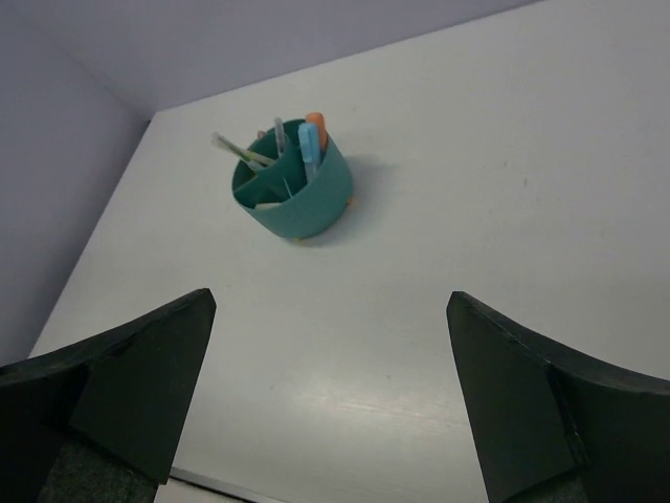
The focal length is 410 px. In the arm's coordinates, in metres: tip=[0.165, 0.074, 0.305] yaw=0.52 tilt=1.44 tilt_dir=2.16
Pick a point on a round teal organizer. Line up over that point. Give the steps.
Round teal organizer: pixel (304, 215)
Going straight down, the gripper lands at: (485, 422)
Offset right in the image ≈ -0.166 m
Offset up in the image ≈ 0.241 m
Image right, in the arm's axes = (cos(yaw), sin(yaw)) = (cos(0.52), sin(0.52)) = (0.868, 0.497)
Image up, in the arm's axes = (-sin(yaw), cos(yaw)) = (-0.497, 0.868)
Move = offset right * image right + offset up * image up = -0.166 * (0.868, 0.497) + 0.241 * (-0.497, 0.868) = (-0.264, 0.127) m
Target = tip + move = (0.165, 0.074) + (-0.264, 0.127) = (-0.099, 0.201) m
Distance to move = sqrt((-0.264)^2 + 0.127^2) = 0.293 m
Lined up already (within 0.02 m)? 0.293 >= 0.02, so no
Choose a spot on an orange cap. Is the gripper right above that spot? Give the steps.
Orange cap: pixel (315, 117)
Going straight down, the gripper lands at: (485, 422)
Offset right in the image ≈ -0.117 m
Offset up in the image ≈ 0.329 m
Image right, in the arm's axes = (cos(yaw), sin(yaw)) = (cos(0.52), sin(0.52)) = (0.868, 0.497)
Image up, in the arm's axes = (-sin(yaw), cos(yaw)) = (-0.497, 0.868)
Move = offset right * image right + offset up * image up = -0.117 * (0.868, 0.497) + 0.329 * (-0.497, 0.868) = (-0.265, 0.227) m
Target = tip + move = (0.165, 0.074) + (-0.265, 0.227) = (-0.100, 0.301) m
Distance to move = sqrt((-0.265)^2 + 0.227^2) = 0.349 m
Lined up (within 0.02 m)? 0.349 >= 0.02, so no
